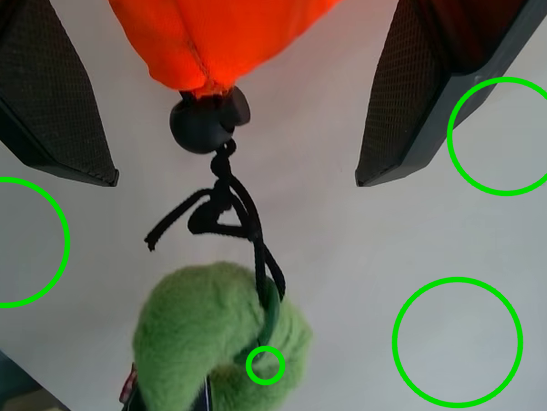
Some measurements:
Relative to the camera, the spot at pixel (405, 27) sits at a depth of 3 in.
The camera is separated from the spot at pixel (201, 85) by 4 in.
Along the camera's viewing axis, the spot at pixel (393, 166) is 3 in out.
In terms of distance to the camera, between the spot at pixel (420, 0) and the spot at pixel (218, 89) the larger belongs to the spot at pixel (218, 89).
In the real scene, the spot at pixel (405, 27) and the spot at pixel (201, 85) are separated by 2 in, point to point.
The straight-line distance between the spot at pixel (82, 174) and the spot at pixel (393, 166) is 3 in.
